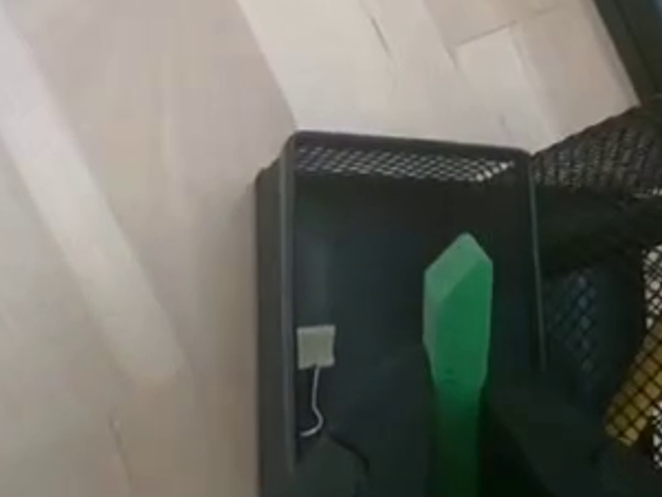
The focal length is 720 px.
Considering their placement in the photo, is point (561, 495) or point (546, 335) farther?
point (546, 335)

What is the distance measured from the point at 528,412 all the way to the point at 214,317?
95mm

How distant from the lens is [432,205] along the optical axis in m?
0.169

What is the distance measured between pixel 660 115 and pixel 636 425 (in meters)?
0.056

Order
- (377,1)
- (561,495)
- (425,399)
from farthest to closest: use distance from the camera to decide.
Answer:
(377,1) > (425,399) > (561,495)

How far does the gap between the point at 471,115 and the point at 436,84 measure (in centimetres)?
1.2

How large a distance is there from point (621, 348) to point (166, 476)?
9.8 centimetres

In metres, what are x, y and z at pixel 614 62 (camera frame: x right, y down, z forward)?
(0.081, -0.053, 0.197)

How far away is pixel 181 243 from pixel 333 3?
0.230ft

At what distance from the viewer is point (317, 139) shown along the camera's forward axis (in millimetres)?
136

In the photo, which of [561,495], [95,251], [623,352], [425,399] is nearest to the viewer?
[561,495]

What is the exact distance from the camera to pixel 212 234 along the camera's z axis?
16.3cm

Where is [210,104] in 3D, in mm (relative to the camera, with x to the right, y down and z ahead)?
(-27, -33, 166)

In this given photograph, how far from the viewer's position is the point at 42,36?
0.159m

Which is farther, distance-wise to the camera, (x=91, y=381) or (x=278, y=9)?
(x=278, y=9)

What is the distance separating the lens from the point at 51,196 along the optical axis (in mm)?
155

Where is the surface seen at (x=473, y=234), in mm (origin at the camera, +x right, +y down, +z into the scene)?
(34, -3, 165)

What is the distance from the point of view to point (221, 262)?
0.162 m

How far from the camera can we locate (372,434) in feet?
0.240

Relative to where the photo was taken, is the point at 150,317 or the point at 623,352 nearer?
the point at 623,352

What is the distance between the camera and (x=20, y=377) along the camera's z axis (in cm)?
14.9

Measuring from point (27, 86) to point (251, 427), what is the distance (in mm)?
87

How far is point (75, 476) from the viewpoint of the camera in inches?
5.85
